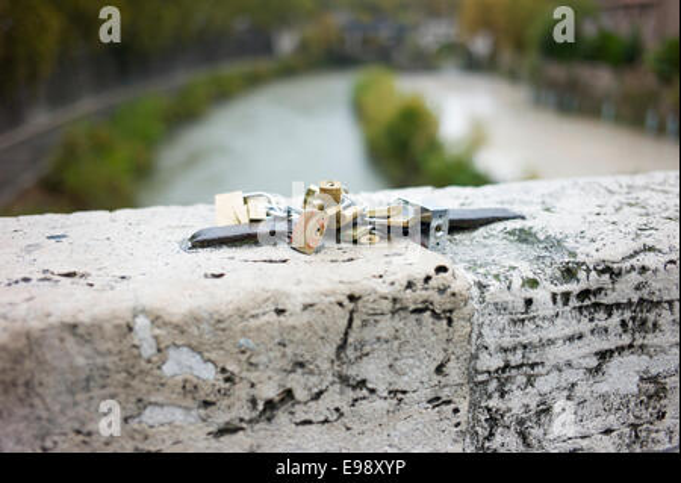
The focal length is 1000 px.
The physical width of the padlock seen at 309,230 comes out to 1.3 in.
